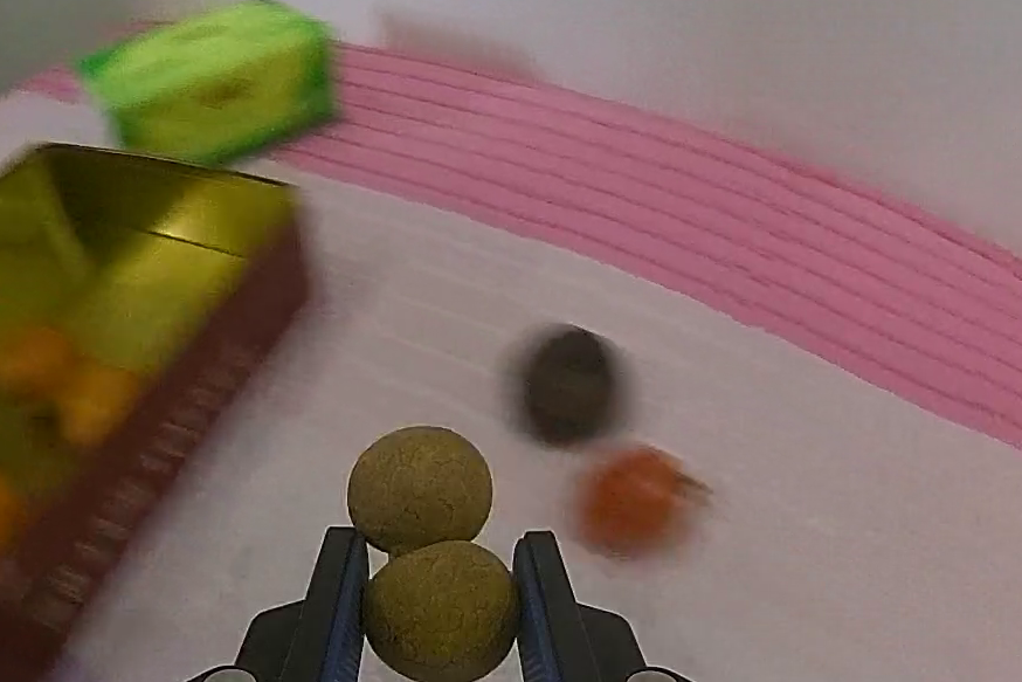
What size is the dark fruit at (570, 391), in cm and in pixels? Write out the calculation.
Actual size ≈ 3.9 cm
Endpoints: (570, 326), (570, 443)
Size in the image = 443 − 326 = 117 px
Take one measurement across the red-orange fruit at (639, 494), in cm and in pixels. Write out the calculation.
Actual size ≈ 3.7 cm
Endpoints: (604, 554), (665, 451)
Size in the image = √((665 − 604)² + (554 − 451)²) = 120 px
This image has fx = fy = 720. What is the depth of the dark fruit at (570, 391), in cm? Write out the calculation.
Depth = focal length × actual size / size in the image = 720 × 3.9 / 117 = 24.0 cm
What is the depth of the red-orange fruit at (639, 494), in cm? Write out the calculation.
Depth = focal length × actual size / size in the image = 720 × 3.7 / 120 = 22.2 cm
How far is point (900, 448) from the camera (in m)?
0.235
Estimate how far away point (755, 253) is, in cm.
31.5
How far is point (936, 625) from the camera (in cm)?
18.6
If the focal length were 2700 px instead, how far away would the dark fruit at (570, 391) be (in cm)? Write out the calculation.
Depth = focal length × actual size / size in the image = 2700 × 3.9 / 117 = 90.0 cm
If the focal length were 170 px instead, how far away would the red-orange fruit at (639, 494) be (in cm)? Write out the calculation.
Depth = focal length × actual size / size in the image = 170 × 3.7 / 120 = 5.2 cm
